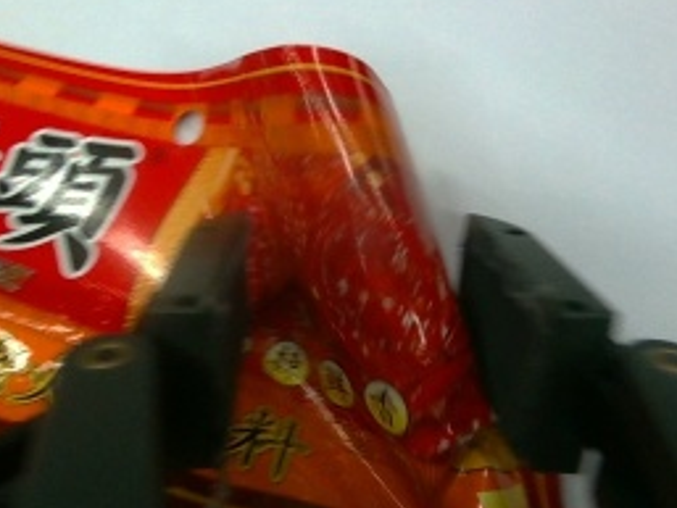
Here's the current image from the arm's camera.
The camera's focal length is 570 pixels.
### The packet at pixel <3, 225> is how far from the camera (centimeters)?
10.5

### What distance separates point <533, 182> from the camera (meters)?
0.124

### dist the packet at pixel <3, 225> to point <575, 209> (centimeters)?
11.4

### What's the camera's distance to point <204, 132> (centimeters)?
10.1

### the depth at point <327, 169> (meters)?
0.087

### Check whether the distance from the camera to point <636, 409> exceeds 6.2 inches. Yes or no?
no

